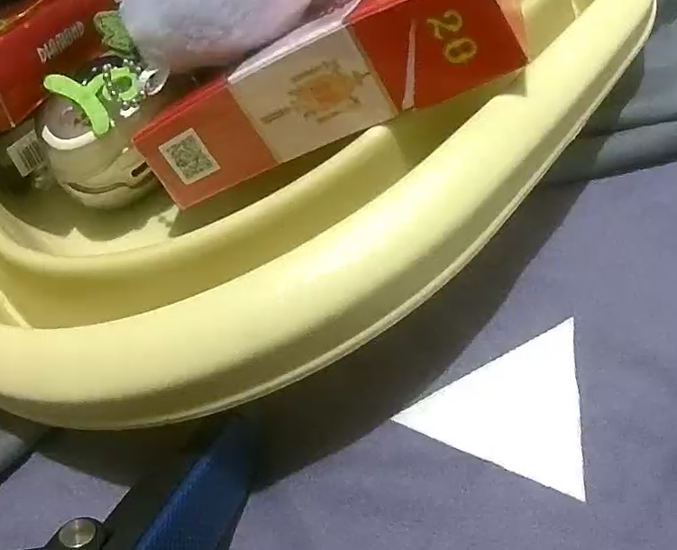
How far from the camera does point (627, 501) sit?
0.101 meters

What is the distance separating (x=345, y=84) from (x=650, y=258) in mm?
94

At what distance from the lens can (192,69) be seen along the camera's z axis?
0.127 m

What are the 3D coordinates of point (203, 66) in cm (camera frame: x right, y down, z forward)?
(-3.5, -4.9, 12.6)

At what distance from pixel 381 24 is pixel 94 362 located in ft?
0.275

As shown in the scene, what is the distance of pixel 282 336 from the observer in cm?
9.2

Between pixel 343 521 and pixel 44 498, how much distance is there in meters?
0.077

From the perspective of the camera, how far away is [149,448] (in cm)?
12.4

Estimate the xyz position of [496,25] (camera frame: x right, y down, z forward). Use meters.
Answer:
(0.030, -0.050, 0.100)

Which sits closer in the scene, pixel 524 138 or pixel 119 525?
pixel 119 525

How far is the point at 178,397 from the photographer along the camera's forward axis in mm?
92

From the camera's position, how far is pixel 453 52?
0.106 meters

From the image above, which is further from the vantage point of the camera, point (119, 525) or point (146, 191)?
point (146, 191)

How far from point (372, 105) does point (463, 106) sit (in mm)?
22

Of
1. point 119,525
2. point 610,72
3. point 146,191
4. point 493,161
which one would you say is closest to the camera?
point 119,525

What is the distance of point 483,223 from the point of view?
107 millimetres

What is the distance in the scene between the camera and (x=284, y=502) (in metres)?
0.114

